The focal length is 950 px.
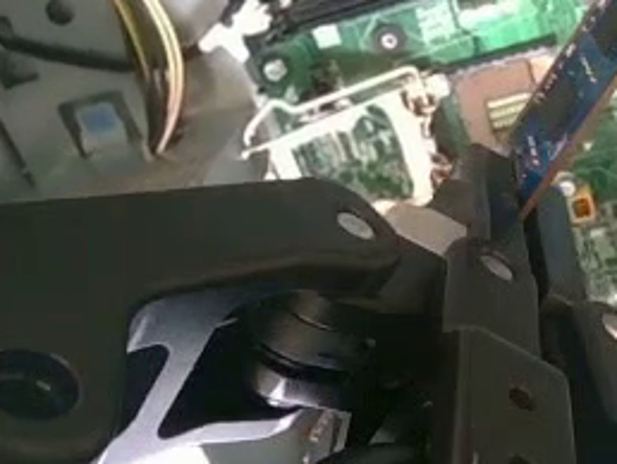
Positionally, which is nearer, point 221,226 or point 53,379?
point 53,379

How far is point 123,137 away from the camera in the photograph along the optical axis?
1.260 ft

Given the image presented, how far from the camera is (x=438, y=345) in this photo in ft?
0.325

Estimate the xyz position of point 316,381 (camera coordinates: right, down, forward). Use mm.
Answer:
(1, 17, 112)

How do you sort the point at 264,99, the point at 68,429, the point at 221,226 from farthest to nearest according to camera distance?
the point at 264,99 → the point at 221,226 → the point at 68,429

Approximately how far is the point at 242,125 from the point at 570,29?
122mm

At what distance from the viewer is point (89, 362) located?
7.7 cm

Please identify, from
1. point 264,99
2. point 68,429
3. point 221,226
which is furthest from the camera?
point 264,99

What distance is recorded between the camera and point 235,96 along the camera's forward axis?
1.213ft

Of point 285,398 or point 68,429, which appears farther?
point 285,398

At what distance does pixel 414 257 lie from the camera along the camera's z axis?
12.0 centimetres

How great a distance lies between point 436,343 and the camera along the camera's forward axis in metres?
0.101

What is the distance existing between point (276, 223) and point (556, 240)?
0.053m

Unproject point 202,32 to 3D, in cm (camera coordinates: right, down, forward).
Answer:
(-3.7, -7.3, 35.7)

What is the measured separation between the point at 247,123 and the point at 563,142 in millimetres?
214

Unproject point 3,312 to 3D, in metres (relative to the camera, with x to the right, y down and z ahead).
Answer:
(-0.023, 0.006, 0.078)

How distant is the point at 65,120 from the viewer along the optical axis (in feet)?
1.266

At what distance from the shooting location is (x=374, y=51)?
1.121 ft

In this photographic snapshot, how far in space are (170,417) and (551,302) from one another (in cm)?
5.1

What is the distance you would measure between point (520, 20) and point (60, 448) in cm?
28.8

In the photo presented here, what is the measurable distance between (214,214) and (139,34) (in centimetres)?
26.7

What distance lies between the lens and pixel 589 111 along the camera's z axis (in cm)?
14.2
